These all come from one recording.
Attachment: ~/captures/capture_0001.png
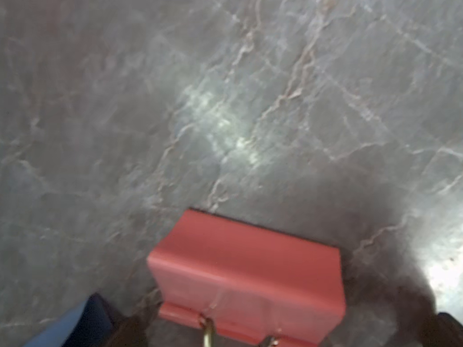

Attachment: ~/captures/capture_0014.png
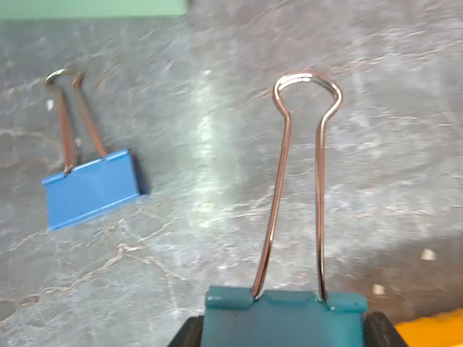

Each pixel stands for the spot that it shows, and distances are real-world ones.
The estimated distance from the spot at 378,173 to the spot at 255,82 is 5 inches.
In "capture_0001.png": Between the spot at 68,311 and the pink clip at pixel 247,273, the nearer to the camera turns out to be the pink clip at pixel 247,273.
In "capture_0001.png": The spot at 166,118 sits 4 inches from the camera.
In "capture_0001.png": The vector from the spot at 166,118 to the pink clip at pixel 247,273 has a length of 2 inches.
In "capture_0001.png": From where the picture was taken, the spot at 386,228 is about 3 inches away.
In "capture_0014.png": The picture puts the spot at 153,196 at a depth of 9 inches.
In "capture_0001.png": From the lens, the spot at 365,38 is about 3 inches away.
